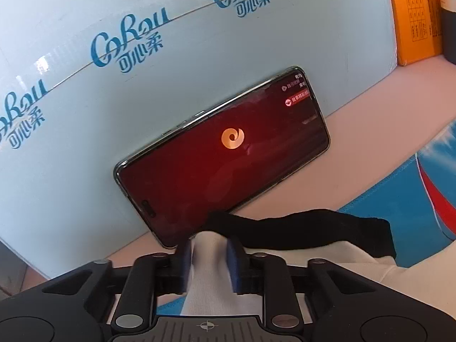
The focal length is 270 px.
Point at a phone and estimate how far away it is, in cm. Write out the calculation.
Position in the image: (236, 149)
Endpoints: (201, 112), (253, 197)
Size in pixels = √((253 − 201)² + (197 − 112)²) = 100 px
True size ≈ 7.4 cm
Distance = focal length × true size / size in pixels = 270 × 7.4 / 100 = 20.0 cm
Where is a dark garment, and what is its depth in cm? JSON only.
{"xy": [313, 228], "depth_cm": 14.5}
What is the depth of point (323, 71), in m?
0.210
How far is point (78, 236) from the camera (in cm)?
18.9
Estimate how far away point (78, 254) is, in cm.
19.6
